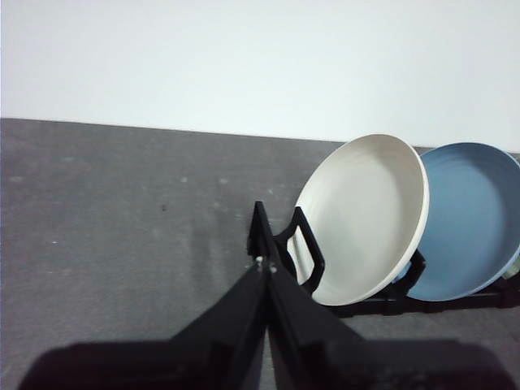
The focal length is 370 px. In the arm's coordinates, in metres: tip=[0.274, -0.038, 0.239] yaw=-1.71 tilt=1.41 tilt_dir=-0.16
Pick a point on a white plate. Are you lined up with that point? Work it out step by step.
White plate: pixel (366, 218)
Going straight down, the gripper lands: below the picture
Gap right in the picture ≈ 0.134 m
Gap up in the picture ≈ 0.253 m
Picture right, in the arm's axes = (cos(yaw), sin(yaw)) = (cos(-1.71), sin(-1.71)) = (-0.139, -0.990)
Picture up, in the arm's axes = (-sin(yaw), cos(yaw)) = (0.990, -0.139)
Move = gap right × picture right + gap up × picture up = 0.134 × (-0.139, -0.990) + 0.253 × (0.990, -0.139) = (0.232, -0.168) m
Target = tip + move = (0.274, -0.038) + (0.232, -0.168) = (0.506, -0.206) m
Length of the move = √(0.232² + (-0.168)²) = 0.286 m
Lined up (within 0.02 m)? 0.286 ≥ 0.02, so no
